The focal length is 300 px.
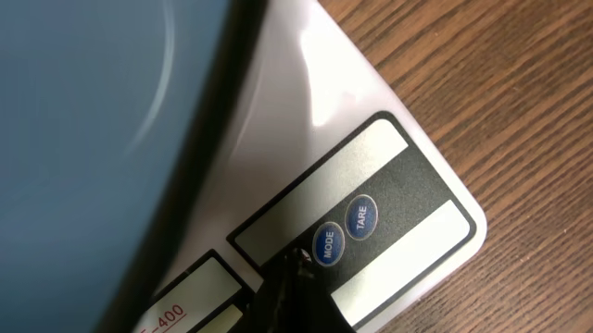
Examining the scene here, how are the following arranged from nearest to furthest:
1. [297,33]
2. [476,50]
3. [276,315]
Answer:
[276,315], [297,33], [476,50]

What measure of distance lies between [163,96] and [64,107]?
0.034 m

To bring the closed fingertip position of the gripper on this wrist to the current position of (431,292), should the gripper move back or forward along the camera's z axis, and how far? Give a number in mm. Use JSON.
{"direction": "forward", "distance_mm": 26}

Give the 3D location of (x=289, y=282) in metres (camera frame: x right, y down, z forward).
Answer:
(-0.002, 0.032, 0.083)

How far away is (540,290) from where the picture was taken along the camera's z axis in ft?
0.391

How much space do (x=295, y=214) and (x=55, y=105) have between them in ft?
0.291

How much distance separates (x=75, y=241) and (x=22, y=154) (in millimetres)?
35

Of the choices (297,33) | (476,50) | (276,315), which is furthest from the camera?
(476,50)

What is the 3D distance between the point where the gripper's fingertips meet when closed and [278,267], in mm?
12

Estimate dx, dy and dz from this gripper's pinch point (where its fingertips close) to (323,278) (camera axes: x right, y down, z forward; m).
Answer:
(0.010, 0.005, 0.009)

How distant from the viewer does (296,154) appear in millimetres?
98

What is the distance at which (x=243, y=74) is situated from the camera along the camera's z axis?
9.5cm

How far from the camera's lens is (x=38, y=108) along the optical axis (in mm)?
100

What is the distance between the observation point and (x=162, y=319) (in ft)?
0.342

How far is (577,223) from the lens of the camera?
0.118 meters

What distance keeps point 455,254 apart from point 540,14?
9.8 centimetres

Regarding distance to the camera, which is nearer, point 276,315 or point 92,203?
point 276,315

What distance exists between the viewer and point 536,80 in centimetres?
11.6

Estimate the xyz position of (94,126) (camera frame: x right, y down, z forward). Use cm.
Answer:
(-6.8, -1.4, 10.0)

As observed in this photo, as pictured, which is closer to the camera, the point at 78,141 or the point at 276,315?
the point at 276,315

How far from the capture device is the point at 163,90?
3.88 inches

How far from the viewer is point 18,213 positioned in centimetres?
10.2

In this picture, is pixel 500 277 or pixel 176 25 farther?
pixel 500 277

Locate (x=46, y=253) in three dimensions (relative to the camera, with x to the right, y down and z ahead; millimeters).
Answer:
(-85, 30, 101)

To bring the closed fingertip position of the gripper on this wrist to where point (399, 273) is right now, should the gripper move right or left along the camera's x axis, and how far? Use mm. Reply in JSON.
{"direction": "right", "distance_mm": 37}

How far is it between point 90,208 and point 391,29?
12.7 centimetres

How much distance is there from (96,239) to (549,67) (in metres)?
0.177
